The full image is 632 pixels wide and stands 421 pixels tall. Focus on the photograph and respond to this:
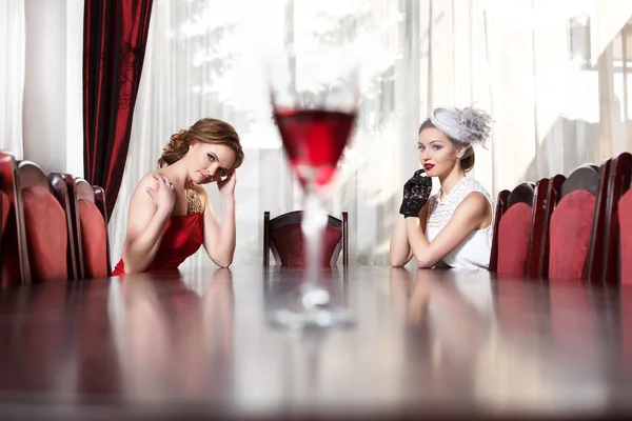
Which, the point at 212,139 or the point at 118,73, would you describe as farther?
the point at 118,73

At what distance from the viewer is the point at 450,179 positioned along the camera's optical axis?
9.38ft

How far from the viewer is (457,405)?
0.25 meters

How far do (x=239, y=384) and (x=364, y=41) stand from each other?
4054 mm

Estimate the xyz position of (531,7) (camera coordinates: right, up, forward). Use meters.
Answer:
(1.51, 1.42, 4.25)

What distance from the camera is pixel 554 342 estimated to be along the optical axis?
16.2 inches

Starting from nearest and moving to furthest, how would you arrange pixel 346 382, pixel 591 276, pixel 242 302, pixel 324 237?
pixel 346 382 → pixel 242 302 → pixel 591 276 → pixel 324 237

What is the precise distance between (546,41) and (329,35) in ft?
4.96

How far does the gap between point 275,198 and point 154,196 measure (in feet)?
5.27

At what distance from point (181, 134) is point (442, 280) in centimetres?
196

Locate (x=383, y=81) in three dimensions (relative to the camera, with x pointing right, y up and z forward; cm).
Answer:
(47, 90, 423)

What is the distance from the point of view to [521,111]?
13.9 feet

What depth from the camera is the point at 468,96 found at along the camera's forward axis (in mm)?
4246

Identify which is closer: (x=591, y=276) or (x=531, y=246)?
(x=591, y=276)

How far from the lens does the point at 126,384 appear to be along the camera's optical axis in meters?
0.28

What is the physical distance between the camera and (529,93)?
4223 mm

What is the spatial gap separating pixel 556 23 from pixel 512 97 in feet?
1.94

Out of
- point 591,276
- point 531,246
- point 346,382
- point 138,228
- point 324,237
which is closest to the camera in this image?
point 346,382

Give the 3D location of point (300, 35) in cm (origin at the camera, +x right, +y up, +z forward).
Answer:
(-11, 123, 426)

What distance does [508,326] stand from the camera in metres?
0.50

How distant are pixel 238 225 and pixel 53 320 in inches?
143

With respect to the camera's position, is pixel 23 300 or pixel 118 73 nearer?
pixel 23 300

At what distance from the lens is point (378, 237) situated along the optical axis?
4.19 meters
